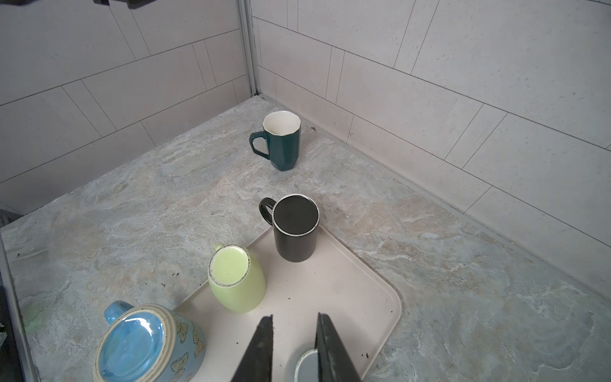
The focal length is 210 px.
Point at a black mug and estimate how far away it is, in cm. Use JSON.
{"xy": [293, 218], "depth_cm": 35.1}
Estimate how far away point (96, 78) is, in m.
0.488
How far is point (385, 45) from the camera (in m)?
0.430
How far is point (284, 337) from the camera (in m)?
0.339
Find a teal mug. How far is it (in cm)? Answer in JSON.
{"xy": [281, 122], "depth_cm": 50.8}
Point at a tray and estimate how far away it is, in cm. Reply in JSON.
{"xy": [332, 284], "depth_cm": 38.6}
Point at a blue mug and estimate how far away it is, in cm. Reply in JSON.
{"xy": [151, 348], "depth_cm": 23.6}
